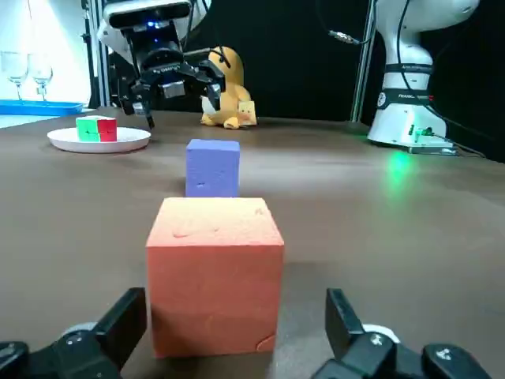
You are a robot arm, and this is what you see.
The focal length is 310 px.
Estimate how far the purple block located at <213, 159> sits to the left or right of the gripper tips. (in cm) 4.0cm to the left
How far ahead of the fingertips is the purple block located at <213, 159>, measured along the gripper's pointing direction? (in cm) 19.5cm
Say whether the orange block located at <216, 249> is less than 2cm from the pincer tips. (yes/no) no
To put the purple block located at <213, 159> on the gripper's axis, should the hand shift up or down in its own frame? up
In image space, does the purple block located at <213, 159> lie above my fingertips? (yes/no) yes
